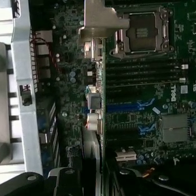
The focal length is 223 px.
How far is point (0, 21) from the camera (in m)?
0.36
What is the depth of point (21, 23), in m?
0.21
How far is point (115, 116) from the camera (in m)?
0.36
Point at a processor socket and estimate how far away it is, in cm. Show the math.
Location: (144, 29)
Opposite edges: (116, 35), (167, 29)
Apparent span = √((167 − 116)² + (35 − 29)²) = 51 px
Real span ≈ 8.2 cm
Depth = focal length × real span ÷ apparent span = 223 × 8.2 ÷ 51 = 35.9 cm
